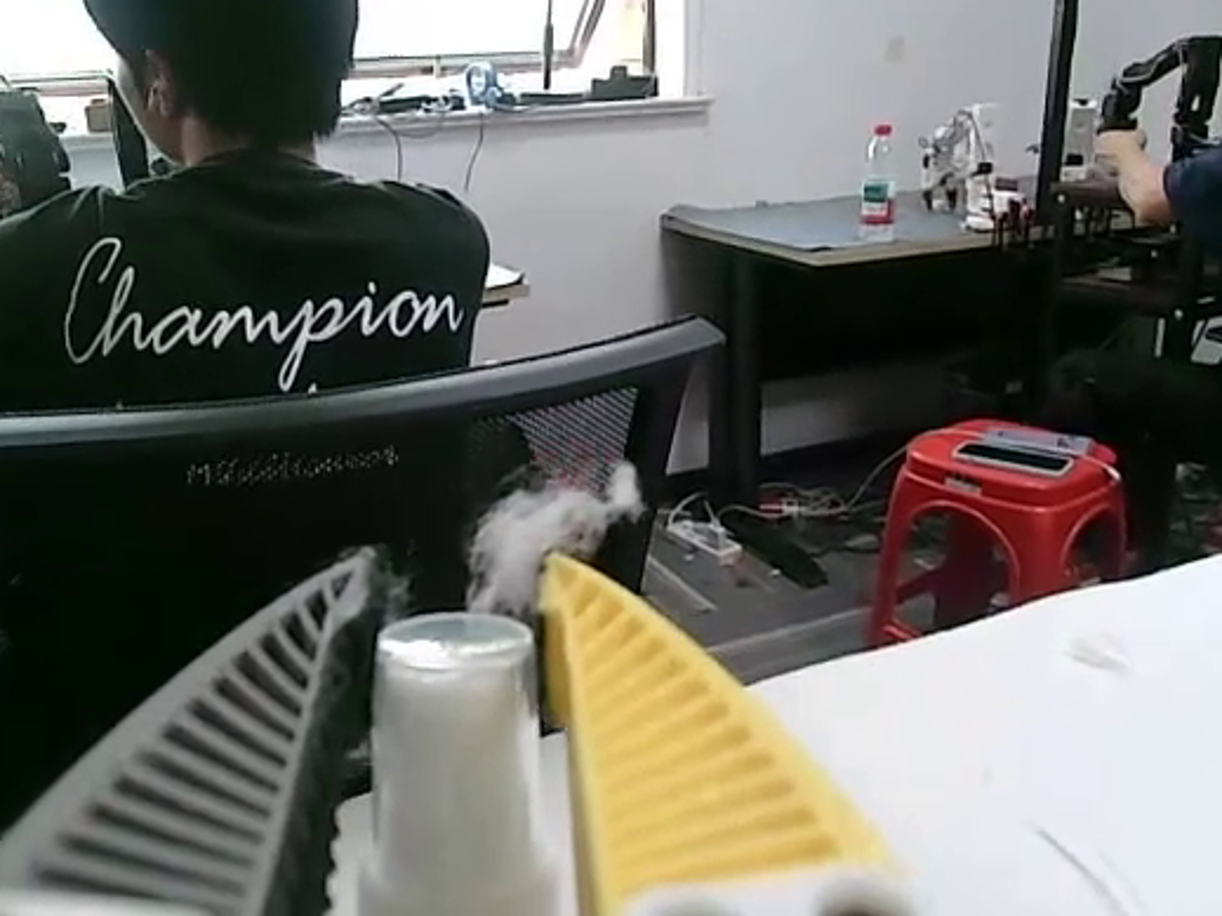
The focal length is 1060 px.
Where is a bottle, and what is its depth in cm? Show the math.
Pixel: (877, 196)
Edges: (876, 241), (882, 126)
Span in pixels = sqrt((882 - 876)^2 + (241 - 126)^2) = 115 px
Actual span: about 18.6 cm
Depth = focal length * actual span / span in pixels = 1060 * 18.6 / 115 = 171.4 cm
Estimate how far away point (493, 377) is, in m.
0.50
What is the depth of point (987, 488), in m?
1.44
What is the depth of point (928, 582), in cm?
164.6
